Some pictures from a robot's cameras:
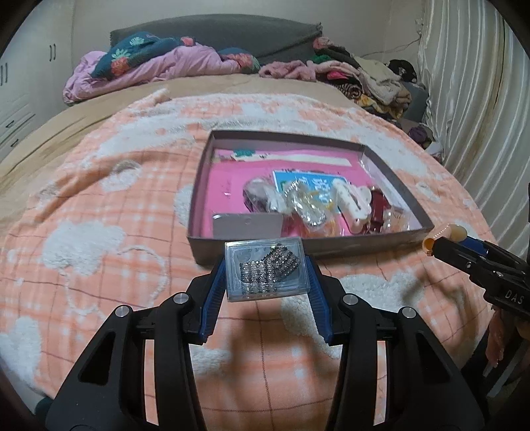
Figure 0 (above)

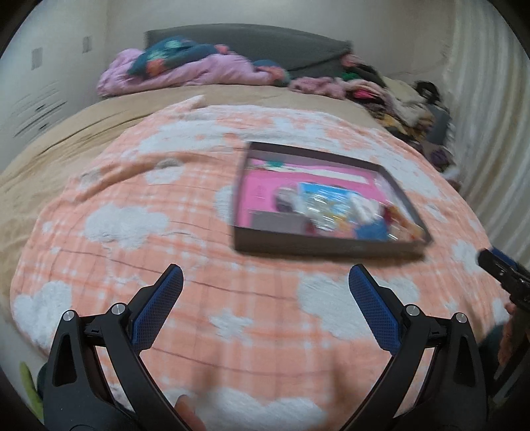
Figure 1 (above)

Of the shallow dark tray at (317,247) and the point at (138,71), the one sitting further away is the point at (138,71).
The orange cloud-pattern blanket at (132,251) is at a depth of 0.205 m.
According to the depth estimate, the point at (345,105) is 1.161 m from the camera.
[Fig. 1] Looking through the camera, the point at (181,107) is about 0.621 m away.
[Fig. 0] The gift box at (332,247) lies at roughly 0.185 m from the camera.
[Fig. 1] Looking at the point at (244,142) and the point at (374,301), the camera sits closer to the point at (374,301).
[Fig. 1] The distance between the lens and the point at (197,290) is 0.190 m.
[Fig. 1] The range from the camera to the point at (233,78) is 1.209 m.
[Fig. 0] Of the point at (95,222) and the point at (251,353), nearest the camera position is the point at (251,353).
